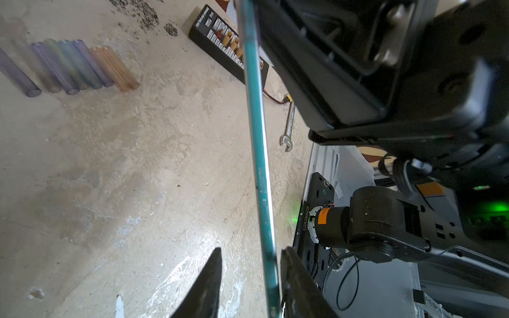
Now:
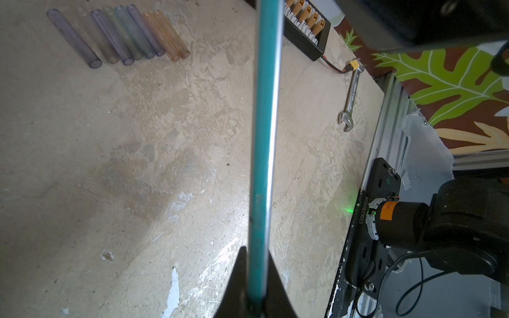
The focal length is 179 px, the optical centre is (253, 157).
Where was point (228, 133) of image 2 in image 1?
[178, 156]
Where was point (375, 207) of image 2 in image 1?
[314, 214]
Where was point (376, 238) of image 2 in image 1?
[317, 241]
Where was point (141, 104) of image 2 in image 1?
[86, 132]
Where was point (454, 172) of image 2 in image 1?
[375, 180]
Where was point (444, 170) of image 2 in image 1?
[367, 180]
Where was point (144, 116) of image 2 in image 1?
[88, 143]
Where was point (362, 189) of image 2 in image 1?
[303, 200]
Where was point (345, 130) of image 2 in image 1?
[286, 151]
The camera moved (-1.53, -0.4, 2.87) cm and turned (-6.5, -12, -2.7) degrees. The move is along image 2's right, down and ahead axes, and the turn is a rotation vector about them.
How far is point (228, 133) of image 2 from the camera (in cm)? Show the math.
In image 1: (178, 156)
Lens distortion: small
Without the rotation = (178, 156) rotated by (6.5, 12, 2.7) degrees = (219, 134)
Parallax in x = 219 - 228 = -9 px, too small to triangulate
Depth by eye ≈ 20.4 cm
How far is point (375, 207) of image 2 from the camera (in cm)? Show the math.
In image 1: (314, 214)
Lens distortion: small
Without the rotation = (314, 214) rotated by (6.5, 12, 2.7) degrees = (354, 201)
Parallax in x = 354 - 375 = -21 px
Pixels from centre = 354 - 253 = 101 px
Depth = (focal length × move right - pixels from centre × move ahead) / parallax = (179 × (-1.53) - 101 × 2.87) / (-21) = (-273.87 - 289.87) / (-21) = -563.74 / (-21) = 26.8 cm
